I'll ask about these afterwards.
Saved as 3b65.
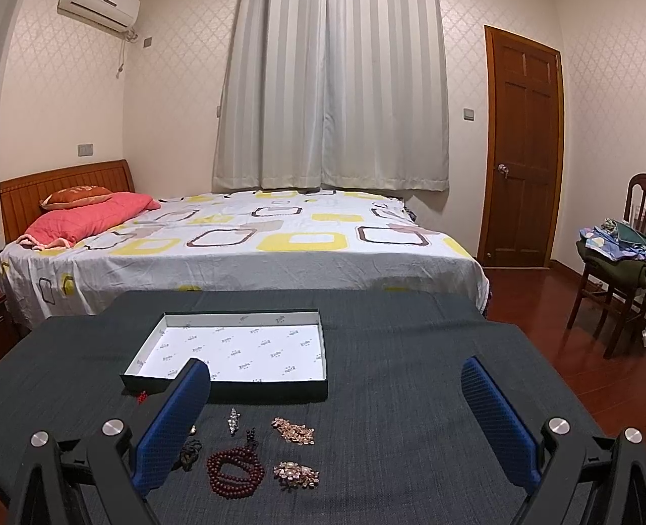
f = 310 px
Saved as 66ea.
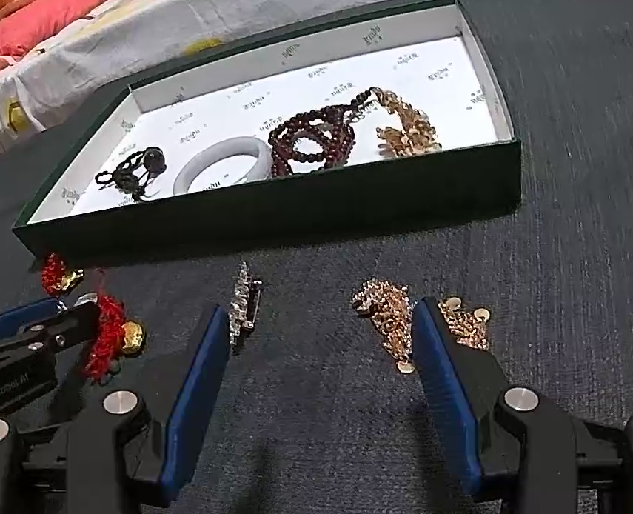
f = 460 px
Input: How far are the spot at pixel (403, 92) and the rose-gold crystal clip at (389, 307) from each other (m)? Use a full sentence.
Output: In the real scene, the spot at pixel (403, 92) and the rose-gold crystal clip at (389, 307) are separated by 0.17 m, point to point.
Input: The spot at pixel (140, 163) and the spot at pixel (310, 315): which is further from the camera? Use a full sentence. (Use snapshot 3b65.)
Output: Between the spot at pixel (140, 163) and the spot at pixel (310, 315), the more distant from the lens is the spot at pixel (140, 163).
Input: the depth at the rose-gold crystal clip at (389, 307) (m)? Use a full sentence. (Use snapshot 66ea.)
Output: Along the camera's viewing axis, the rose-gold crystal clip at (389, 307) is 0.18 m out.
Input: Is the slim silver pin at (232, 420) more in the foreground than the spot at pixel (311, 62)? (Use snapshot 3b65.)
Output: Yes
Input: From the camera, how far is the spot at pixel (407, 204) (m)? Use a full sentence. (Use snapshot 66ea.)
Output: The spot at pixel (407, 204) appears at a camera distance of 0.20 m.
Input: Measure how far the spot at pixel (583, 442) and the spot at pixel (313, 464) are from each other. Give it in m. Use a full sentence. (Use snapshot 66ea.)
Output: The spot at pixel (583, 442) and the spot at pixel (313, 464) are 0.10 m apart.
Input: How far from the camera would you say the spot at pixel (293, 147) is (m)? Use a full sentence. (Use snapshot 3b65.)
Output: The distance between the lens and the spot at pixel (293, 147) is 2.03 m.
